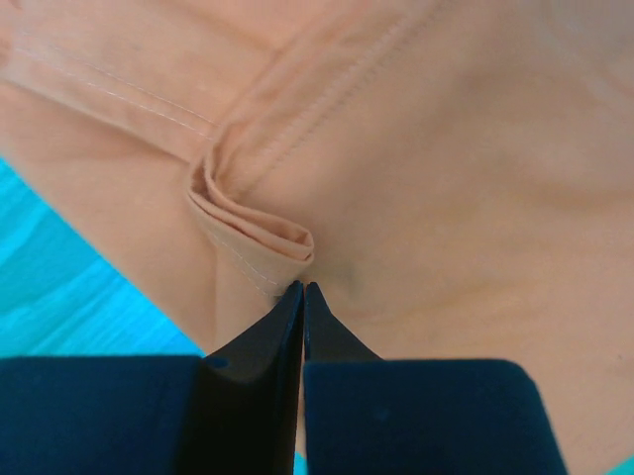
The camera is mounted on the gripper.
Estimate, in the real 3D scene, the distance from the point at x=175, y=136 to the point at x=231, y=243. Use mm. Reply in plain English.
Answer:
The segment joining the point at x=175, y=136 and the point at x=231, y=243 has a length of 45 millimeters.
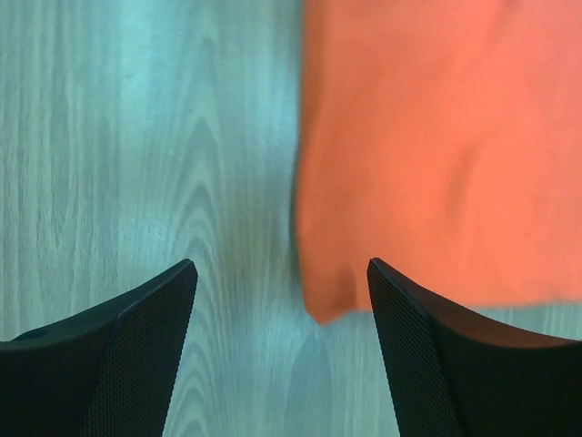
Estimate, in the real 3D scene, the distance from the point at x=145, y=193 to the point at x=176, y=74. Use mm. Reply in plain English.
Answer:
The segment joining the point at x=145, y=193 and the point at x=176, y=74 has a length of 67 millimeters.
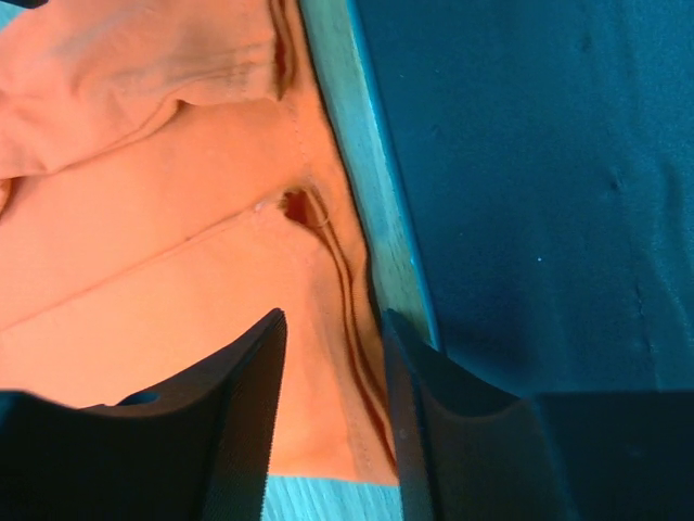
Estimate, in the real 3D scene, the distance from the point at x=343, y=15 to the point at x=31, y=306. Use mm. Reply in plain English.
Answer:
The segment joining the point at x=343, y=15 and the point at x=31, y=306 has a length of 288 millimeters.
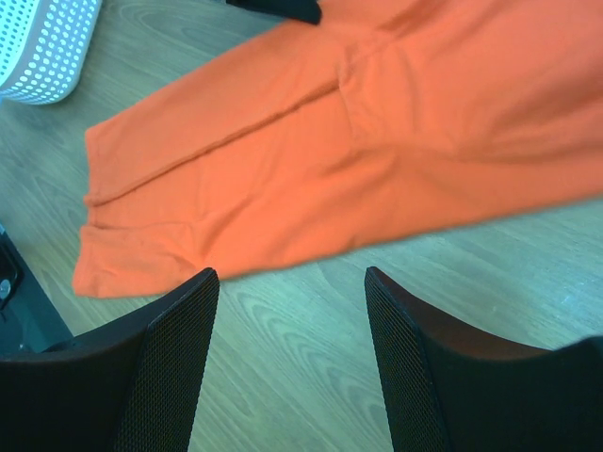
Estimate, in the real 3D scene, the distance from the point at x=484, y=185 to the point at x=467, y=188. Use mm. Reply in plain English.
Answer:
The segment joining the point at x=484, y=185 and the point at x=467, y=188 has a length of 11 millimeters.
